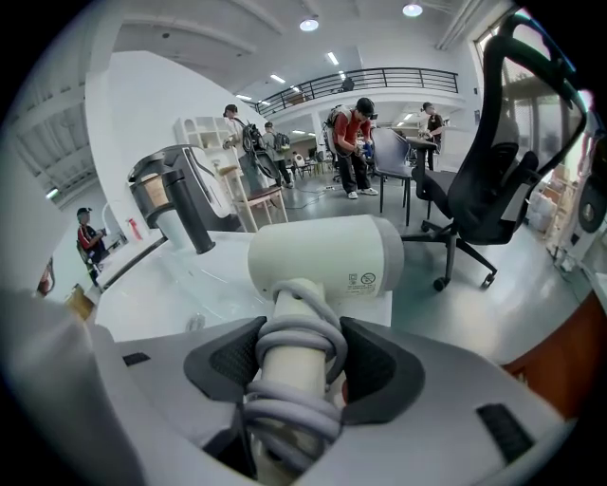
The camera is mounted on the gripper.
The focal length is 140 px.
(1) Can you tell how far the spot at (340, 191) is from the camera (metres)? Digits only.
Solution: 2.342
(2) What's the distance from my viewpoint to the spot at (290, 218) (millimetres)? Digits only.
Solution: 1703
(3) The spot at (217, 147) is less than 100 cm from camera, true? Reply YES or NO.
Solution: NO
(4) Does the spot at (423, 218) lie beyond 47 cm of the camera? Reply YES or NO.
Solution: YES
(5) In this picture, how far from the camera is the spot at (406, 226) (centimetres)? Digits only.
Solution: 106.3
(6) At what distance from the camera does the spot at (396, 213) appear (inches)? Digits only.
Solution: 50.9
